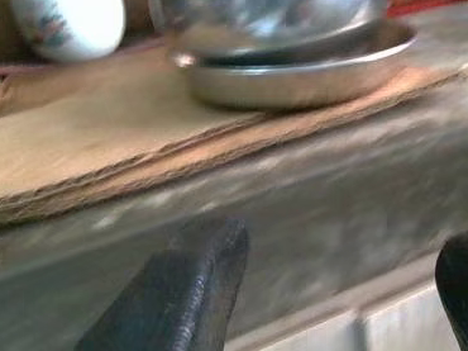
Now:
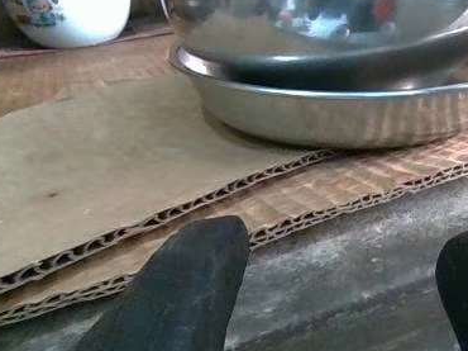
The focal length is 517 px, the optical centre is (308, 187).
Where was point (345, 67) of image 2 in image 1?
[279, 54]
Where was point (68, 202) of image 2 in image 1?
[106, 147]
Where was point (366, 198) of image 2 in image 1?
[293, 132]
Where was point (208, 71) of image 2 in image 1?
[191, 62]
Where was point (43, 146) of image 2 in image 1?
[81, 120]
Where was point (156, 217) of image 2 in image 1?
[165, 147]
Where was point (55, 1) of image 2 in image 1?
[63, 24]
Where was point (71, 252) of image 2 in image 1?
[116, 166]
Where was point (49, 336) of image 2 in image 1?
[108, 210]
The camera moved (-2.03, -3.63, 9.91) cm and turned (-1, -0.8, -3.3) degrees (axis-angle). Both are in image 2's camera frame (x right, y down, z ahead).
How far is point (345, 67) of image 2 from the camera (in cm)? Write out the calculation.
In image 1: (279, 54)
Lens distortion: small
Corrected for the turn = (279, 54) rotated by (1, 0.8, 3.3) degrees = (294, 43)
Shift in x = 294 - 345 = -51 px
Pixels from centre = 294 - 308 = -14 px
Depth = (focal length * move right - pixels from centre * move ahead) / shift = (517 * (-2.03) - (-14) * 9.91) / (-51) = (-1049.51 - (-138.74)) / (-51) = -910.77 / (-51) = 17.9 cm
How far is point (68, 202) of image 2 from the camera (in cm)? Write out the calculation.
In image 1: (106, 147)
Lens distortion: small
Corrected for the turn = (106, 147) rotated by (1, 0.8, 3.3) degrees = (117, 127)
Shift in y = 127 - 202 = -75 px
Pixels from centre = 127 - 187 = -60 px
Depth = (focal length * move down - pixels from centre * move ahead) / shift = (517 * (-3.63) - (-60) * 9.91) / (-75) = (-1876.71 - (-594.6)) / (-75) = -1282.11 / (-75) = 17.1 cm
